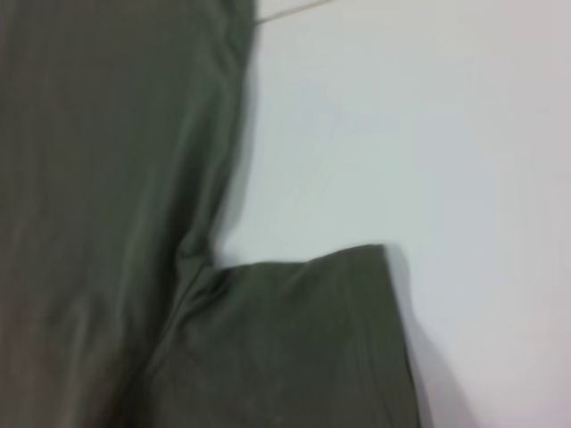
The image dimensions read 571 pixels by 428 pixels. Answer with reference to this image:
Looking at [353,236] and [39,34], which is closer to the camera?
[353,236]

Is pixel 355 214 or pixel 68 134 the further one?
pixel 68 134

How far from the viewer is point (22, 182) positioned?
345 mm

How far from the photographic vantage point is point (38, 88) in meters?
0.382

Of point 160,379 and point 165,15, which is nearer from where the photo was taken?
point 160,379

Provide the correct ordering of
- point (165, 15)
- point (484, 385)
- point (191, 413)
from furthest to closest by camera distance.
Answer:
point (165, 15)
point (191, 413)
point (484, 385)

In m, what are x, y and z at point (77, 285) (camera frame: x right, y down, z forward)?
(-0.114, 0.038, 0.291)

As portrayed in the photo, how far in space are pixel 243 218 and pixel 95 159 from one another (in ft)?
0.380

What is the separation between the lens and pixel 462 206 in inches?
9.32

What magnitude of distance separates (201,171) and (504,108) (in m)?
0.156

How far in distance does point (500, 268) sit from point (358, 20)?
164 mm

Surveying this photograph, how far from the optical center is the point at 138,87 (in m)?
0.346

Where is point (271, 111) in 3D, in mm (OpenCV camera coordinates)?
(-11, -58, 300)

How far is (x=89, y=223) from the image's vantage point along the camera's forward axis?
0.309m

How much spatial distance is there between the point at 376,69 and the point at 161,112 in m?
0.131

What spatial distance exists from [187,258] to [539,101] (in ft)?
0.597

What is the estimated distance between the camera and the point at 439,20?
0.937 feet

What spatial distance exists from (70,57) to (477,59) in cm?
27.6

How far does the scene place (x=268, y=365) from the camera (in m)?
0.236

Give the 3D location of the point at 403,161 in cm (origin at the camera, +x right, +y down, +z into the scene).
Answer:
(5.4, -2.5, 25.7)

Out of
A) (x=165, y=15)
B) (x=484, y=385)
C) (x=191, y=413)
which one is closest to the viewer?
(x=484, y=385)

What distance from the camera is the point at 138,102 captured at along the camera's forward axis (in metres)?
0.339

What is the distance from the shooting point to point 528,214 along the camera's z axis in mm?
225
